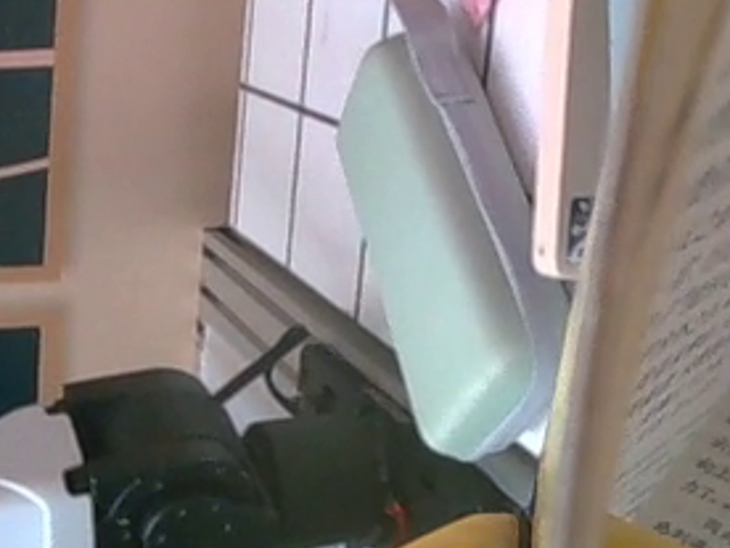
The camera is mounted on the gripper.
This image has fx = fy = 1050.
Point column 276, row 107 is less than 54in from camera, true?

yes

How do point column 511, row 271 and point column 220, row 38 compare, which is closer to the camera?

point column 511, row 271

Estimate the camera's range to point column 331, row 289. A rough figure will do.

23in

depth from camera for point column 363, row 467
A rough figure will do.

19in

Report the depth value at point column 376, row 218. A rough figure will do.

17in

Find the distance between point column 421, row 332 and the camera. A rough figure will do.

16in

